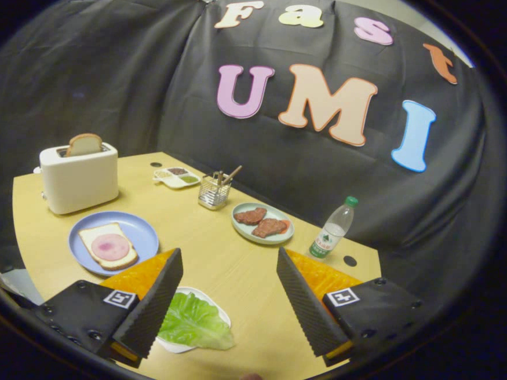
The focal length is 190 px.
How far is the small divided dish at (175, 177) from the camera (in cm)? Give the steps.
Actual size ≈ 19.2 cm
Edges: (153, 178), (200, 178)
Size in pixels = 200 − 153 = 47 px
Depth = focal length × actual size / size in pixels = 190 × 19.2 / 47 = 77.6 cm
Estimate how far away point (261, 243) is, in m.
0.487
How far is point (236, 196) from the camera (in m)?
0.737
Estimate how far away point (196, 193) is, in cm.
68.8
